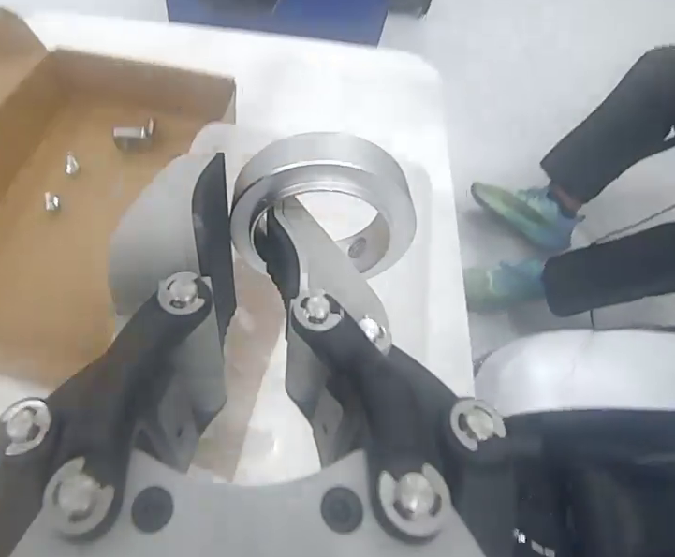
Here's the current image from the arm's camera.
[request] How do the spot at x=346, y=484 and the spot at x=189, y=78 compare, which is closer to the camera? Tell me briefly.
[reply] The spot at x=346, y=484 is nearer the lens.
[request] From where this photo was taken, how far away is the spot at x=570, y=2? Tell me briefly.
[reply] I'd say 214.6 centimetres.
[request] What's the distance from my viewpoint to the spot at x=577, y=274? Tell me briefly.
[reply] The depth is 108.9 centimetres.
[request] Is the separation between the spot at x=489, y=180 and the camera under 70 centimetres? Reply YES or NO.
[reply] NO
